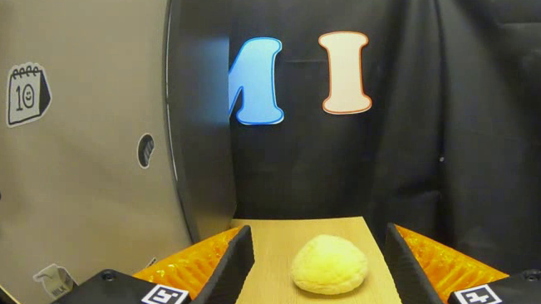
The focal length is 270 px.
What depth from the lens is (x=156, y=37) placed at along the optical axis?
0.906ft

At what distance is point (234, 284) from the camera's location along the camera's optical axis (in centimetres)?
11.6

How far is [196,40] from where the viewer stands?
0.376 meters

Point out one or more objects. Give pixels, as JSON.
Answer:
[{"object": "pale panel", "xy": [70, 90]}]

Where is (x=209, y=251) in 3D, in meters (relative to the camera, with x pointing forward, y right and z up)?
(0.126, -0.033, -0.058)

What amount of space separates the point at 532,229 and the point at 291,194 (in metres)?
0.751

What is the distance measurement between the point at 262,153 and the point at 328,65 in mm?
352

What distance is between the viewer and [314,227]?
77.3 centimetres

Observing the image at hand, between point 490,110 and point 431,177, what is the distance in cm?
31.1

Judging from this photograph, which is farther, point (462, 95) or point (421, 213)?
point (421, 213)

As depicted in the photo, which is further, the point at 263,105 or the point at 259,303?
the point at 263,105

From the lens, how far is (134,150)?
0.872ft

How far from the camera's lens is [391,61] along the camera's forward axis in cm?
69.7

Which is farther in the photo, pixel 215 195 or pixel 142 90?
pixel 215 195

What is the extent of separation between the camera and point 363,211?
821 millimetres

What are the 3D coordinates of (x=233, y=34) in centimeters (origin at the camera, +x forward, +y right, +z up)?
(70.4, -12.3, 38.3)

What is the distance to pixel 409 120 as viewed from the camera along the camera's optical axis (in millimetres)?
716

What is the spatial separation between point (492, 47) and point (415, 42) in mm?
248
